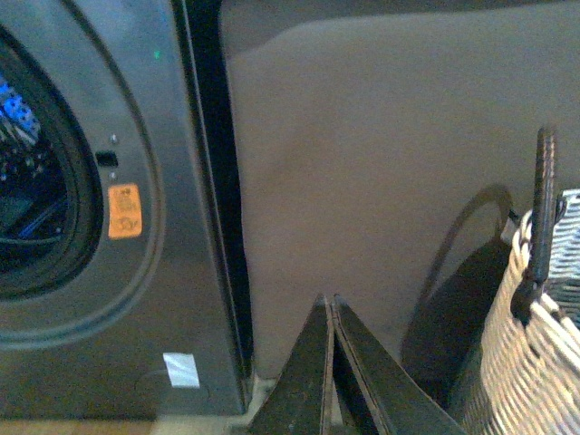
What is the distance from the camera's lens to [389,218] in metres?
0.378

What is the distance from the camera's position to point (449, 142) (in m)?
0.330

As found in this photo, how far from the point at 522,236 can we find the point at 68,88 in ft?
1.255

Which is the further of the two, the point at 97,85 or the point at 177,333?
the point at 177,333

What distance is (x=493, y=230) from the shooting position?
1.248 ft

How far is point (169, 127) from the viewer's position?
313 mm

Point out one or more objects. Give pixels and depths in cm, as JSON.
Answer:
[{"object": "woven basket", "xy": [535, 344], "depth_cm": 21.6}, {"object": "tan cabinet", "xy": [381, 163], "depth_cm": 34.4}, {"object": "machine", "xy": [137, 300], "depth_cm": 42.3}]

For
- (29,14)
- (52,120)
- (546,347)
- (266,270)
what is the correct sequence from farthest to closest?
(266,270) → (52,120) → (29,14) → (546,347)

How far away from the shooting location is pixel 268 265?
423mm

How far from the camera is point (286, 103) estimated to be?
0.317 m

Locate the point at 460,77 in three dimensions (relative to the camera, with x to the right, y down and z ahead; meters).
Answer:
(0.143, -0.121, 0.299)

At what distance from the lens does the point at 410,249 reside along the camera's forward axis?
399 mm

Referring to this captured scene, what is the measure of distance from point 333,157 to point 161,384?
1.340 feet

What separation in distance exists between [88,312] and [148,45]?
32.7 centimetres

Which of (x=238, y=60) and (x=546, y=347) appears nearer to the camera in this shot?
(x=546, y=347)

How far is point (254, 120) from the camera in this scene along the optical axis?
32.8 centimetres

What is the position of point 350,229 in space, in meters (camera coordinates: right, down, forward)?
(0.064, 0.008, 0.387)
